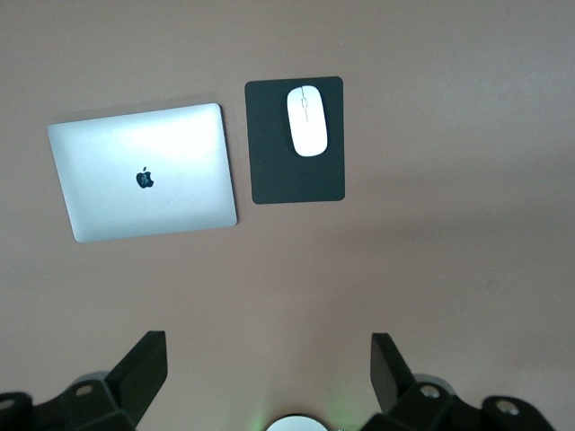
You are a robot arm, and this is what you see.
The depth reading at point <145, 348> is 133 mm.
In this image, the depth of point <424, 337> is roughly 673 mm.
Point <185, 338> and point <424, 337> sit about 467 mm from each other.
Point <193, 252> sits 645 mm from the camera.
